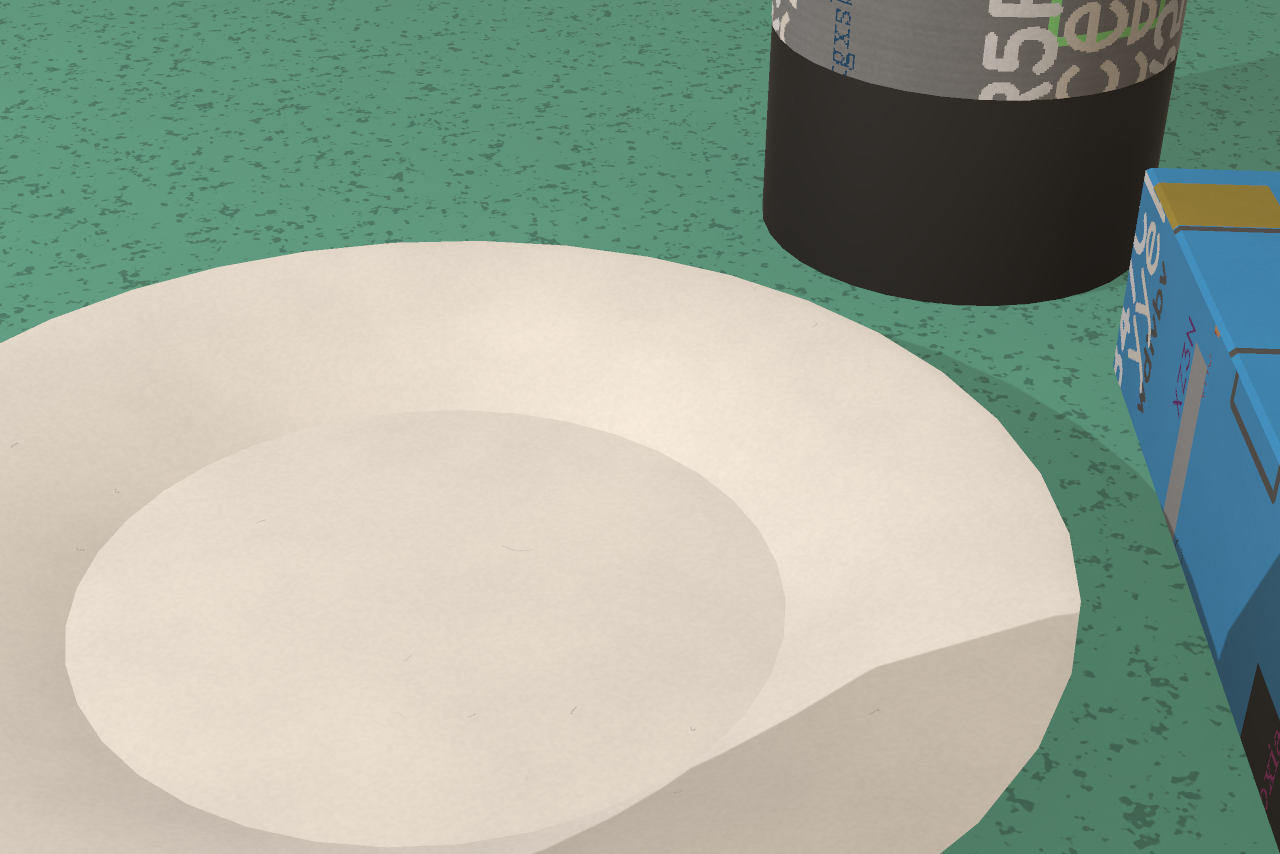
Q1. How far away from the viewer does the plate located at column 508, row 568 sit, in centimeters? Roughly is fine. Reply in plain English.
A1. Around 27 cm.

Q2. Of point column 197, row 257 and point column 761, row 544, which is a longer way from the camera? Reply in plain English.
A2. Point column 197, row 257 sits farther back.

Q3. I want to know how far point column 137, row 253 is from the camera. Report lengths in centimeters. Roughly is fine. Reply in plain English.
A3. 36 cm, roughly.

